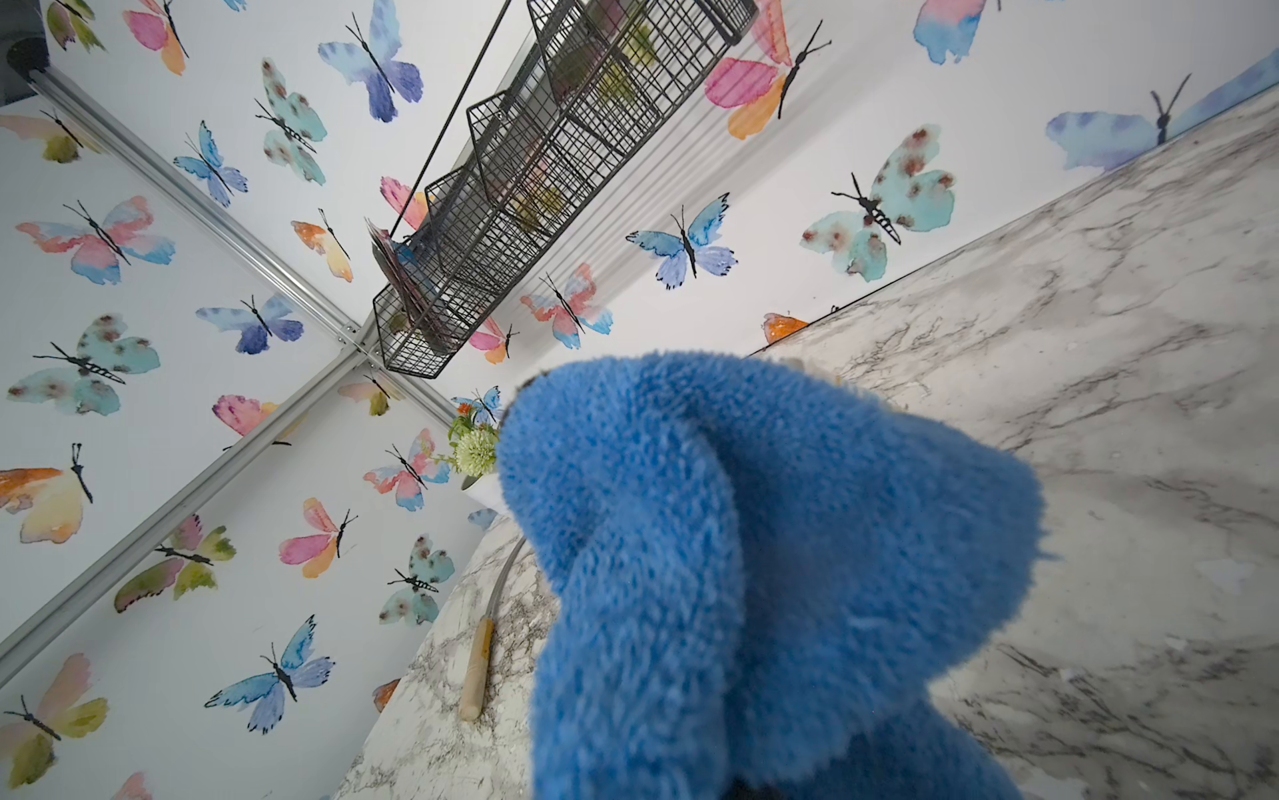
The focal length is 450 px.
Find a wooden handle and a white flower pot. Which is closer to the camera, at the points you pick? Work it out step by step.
Wooden handle: pixel (477, 668), depth ≈ 52.0 cm
White flower pot: pixel (486, 490), depth ≈ 68.0 cm
Comparison: 52.0 < 68.0
Closer to the camera: wooden handle
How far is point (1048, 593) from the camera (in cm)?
21.4
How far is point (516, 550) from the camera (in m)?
0.698
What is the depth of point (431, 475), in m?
0.892
